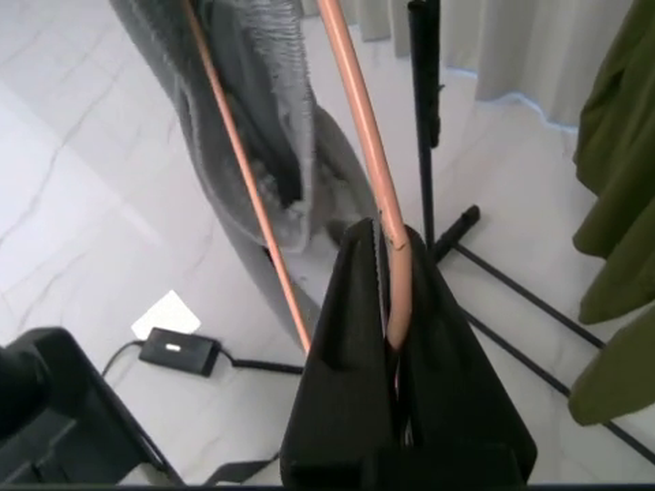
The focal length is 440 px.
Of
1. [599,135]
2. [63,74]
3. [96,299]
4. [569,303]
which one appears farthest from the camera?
[63,74]

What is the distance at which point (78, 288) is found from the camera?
1399 mm

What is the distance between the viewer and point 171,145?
5.396 ft

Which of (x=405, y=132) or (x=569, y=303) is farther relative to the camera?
(x=405, y=132)

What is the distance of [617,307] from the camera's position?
607mm

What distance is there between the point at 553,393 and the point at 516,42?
0.988 metres

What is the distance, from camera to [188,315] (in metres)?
1.284

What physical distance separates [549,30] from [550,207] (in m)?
0.492

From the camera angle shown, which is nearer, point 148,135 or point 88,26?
point 148,135

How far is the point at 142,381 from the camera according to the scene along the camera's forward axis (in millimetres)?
1215

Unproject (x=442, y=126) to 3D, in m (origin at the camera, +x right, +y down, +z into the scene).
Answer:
(0.388, -0.401, 1.456)

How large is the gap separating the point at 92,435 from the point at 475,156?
4.132 ft

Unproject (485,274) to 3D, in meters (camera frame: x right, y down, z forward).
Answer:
(0.426, 0.078, 1.169)

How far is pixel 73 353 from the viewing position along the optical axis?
0.483 meters

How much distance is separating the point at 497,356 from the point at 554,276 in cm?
27.2

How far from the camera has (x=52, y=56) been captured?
2079 millimetres

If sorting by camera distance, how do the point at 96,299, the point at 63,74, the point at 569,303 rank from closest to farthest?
the point at 569,303 < the point at 96,299 < the point at 63,74

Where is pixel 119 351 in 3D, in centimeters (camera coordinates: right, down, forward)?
(-59.2, 30.1, 126.7)

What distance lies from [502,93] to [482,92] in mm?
68

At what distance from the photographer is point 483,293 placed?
3.754 ft

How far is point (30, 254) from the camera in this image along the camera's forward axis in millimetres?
1500

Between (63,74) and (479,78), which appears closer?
(479,78)

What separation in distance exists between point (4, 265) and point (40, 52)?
1206 mm
